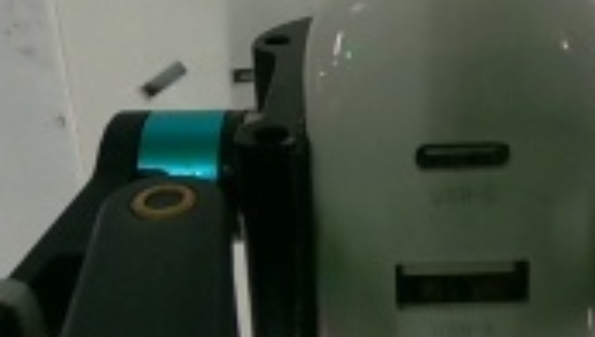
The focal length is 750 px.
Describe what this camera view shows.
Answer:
A rounded, glossy pale device with two ports fills the right side of the view. On the left are black mechanical parts with a shiny teal cylinder and a brass-coloured ring. Behind them is a pale surface with a couple of small dark pieces on it.
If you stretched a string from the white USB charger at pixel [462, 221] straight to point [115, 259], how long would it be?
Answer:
around 3.7 centimetres
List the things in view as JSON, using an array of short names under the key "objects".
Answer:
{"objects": ["pale device with USB ports", "USB-C port", "USB-A port", "black mechanical parts", "teal cylinder", "brass-coloured ring", "small dark pieces", "pale surface"]}
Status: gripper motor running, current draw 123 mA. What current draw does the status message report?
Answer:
123 mA
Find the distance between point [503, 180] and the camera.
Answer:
around 8.2 centimetres
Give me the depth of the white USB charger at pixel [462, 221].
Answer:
around 8.3 centimetres
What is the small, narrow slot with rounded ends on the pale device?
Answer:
It is a USB-C port.
